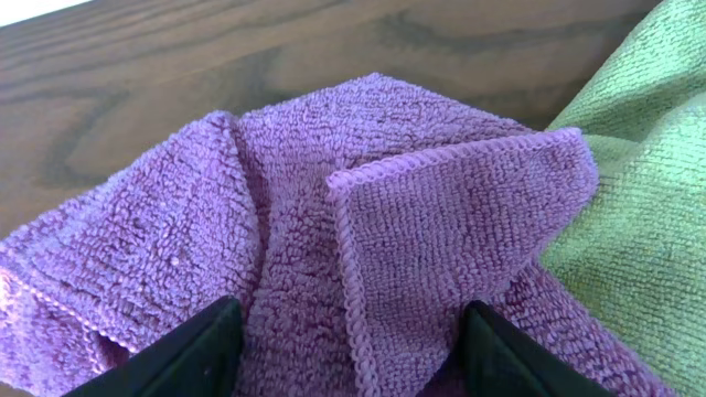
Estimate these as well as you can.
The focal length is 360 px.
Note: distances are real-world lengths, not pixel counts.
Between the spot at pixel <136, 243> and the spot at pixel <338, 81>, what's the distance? 102 mm
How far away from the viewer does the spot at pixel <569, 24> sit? 151 mm
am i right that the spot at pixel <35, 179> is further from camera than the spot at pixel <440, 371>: yes
